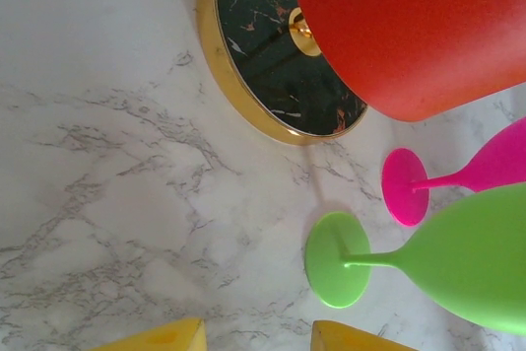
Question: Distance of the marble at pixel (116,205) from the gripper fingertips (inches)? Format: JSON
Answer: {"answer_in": 5.5}

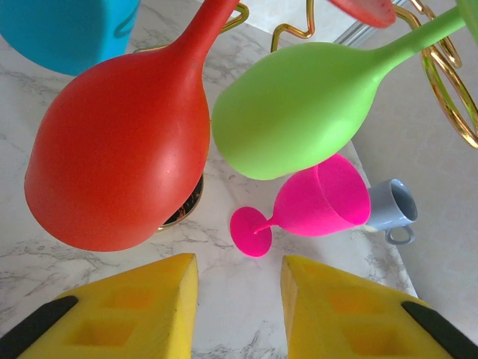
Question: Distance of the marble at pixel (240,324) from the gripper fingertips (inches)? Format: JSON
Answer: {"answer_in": 11.7}

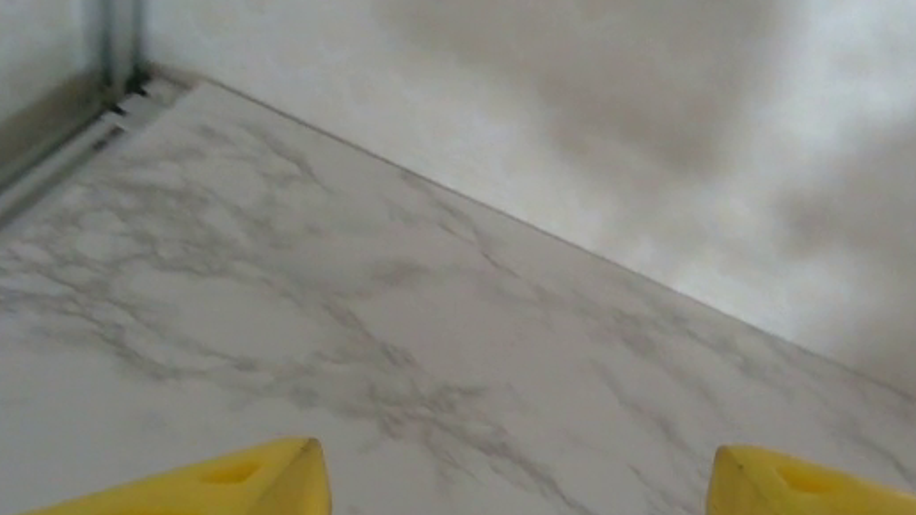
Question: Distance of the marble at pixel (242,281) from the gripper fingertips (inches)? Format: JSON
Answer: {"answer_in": 15.0}

